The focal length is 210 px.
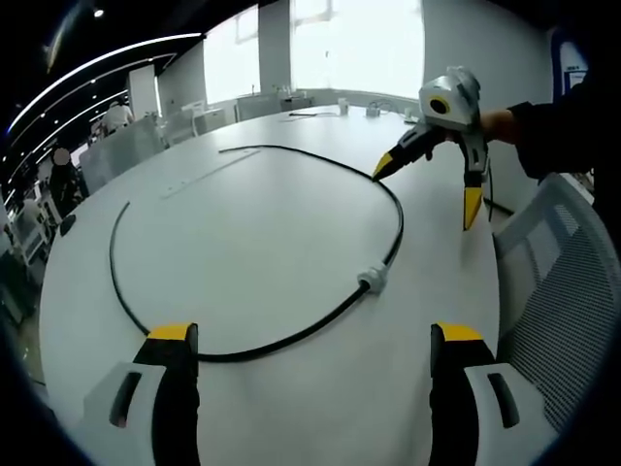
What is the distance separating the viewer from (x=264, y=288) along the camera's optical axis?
7.61 inches

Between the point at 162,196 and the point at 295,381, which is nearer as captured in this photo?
the point at 295,381

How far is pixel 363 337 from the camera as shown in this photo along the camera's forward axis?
6.03 inches

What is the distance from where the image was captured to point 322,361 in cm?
13.8

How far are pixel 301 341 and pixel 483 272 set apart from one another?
23.5 cm

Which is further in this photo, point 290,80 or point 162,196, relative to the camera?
point 290,80

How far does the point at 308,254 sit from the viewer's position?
0.228 m

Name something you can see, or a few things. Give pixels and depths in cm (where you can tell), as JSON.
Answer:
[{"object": "table", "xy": [251, 244], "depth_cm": 24.2}, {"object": "cable", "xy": [401, 226]}]

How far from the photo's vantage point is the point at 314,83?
2223mm

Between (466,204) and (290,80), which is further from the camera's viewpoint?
(290,80)

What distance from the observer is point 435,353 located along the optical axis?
73mm

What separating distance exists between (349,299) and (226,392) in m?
0.134

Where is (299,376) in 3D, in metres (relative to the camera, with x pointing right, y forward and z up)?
(-0.011, 0.129, -0.108)

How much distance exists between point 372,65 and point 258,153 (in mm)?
2226

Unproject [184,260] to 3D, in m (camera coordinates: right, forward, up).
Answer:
(-0.162, 0.220, -0.033)

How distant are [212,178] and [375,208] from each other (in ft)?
1.131

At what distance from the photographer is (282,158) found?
47.0 cm

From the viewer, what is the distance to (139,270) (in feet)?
0.662
